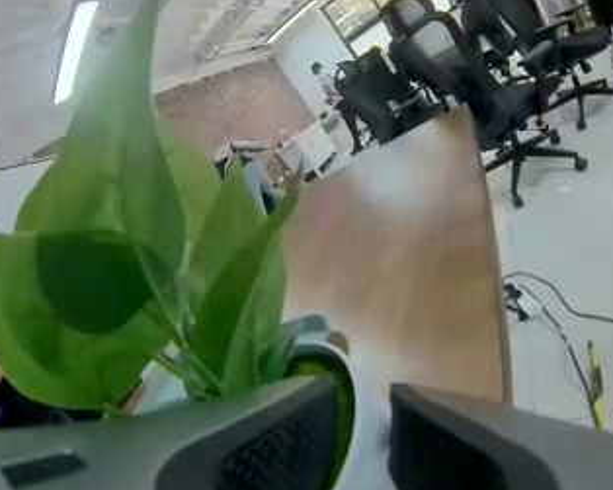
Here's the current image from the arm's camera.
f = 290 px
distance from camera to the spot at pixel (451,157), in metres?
The estimated depth of the spot at pixel (451,157) from the camera is 0.412 m.
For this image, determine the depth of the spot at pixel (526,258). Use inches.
The range from the camera to the spot at pixel (526,258) is 41.3 in.
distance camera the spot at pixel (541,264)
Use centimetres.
The estimated depth of the spot at pixel (541,264) from the camera is 97.2 cm.
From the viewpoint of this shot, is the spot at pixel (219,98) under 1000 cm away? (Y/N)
Y
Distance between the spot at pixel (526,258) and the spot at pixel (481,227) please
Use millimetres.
The real-world distance between the spot at pixel (526,258) and the spot at pixel (481,227) is approximately 1111 mm.
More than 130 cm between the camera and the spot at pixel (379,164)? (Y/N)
N
